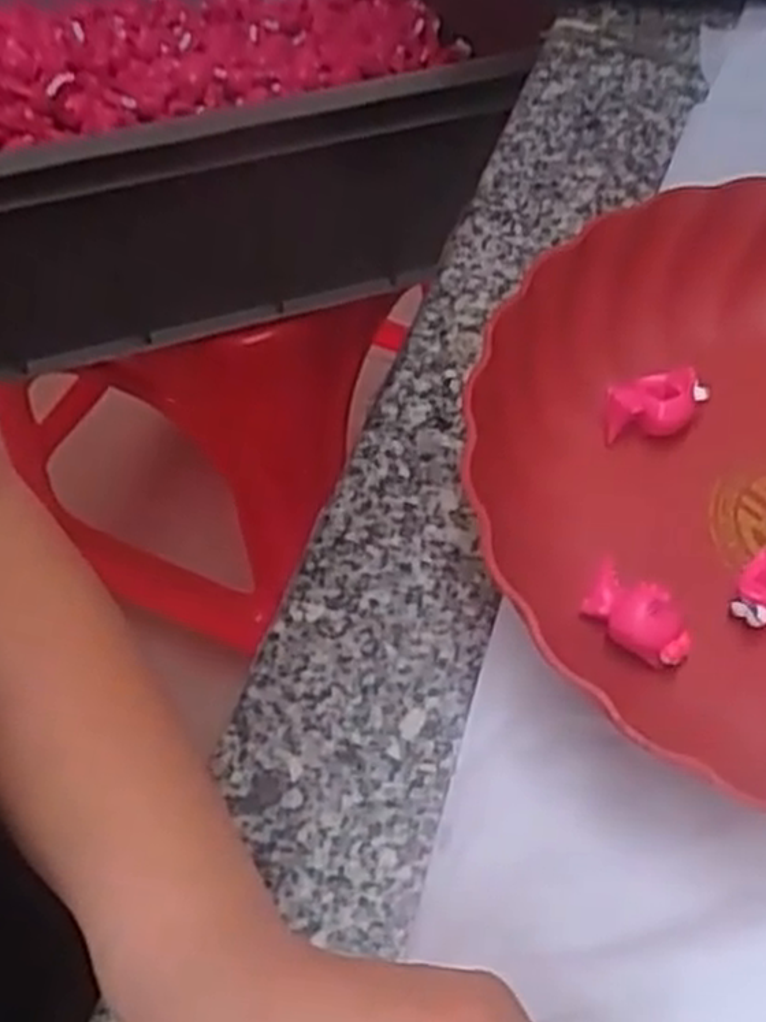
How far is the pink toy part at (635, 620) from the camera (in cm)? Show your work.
Endpoints: (589, 587), (690, 649)
Actual size ~ 3.8 cm
Apparent size = sqrt((690 - 589)**2 + (649 - 587)**2) = 119 px
Focal length ~ 1080 px
Distance = focal length * actual size / apparent size = 1080 * 3.8 / 119 = 34.5 cm
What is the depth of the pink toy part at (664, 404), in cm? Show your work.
Endpoints: (605, 415), (710, 395)
Actual size ~ 3.9 cm
Apparent size = sqrt((710 - 605)**2 + (415 - 395)**2) = 107 px
Distance = focal length * actual size / apparent size = 1080 * 3.9 / 107 = 39.4 cm
